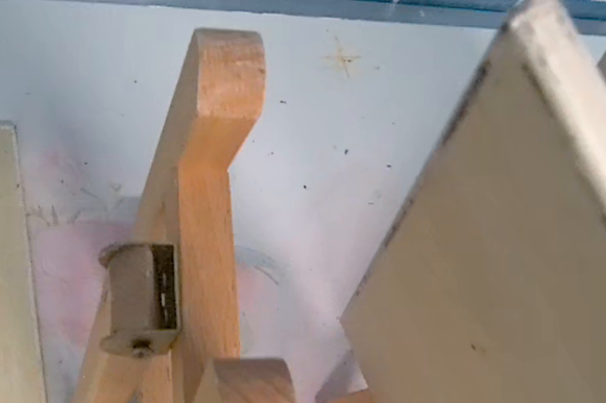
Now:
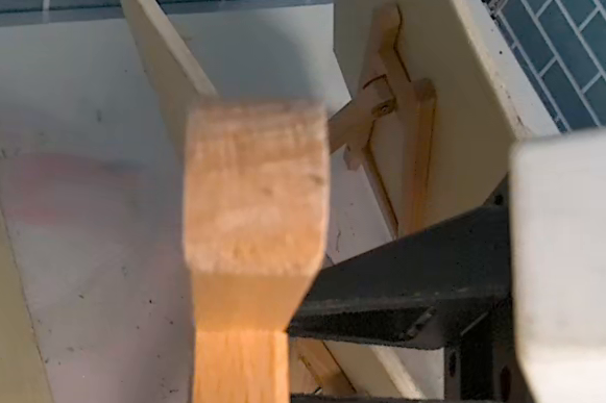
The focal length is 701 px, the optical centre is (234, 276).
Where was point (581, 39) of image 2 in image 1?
out of view
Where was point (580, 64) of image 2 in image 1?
out of view
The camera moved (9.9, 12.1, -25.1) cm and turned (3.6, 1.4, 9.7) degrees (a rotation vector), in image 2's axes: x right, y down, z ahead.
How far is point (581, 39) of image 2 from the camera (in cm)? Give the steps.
In image 1: out of view, so can't triangulate
Depth by eye ≈ 94.1 cm
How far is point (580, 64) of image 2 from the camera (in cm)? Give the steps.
In image 1: out of view, so can't triangulate
Depth by eye ≈ 94.8 cm
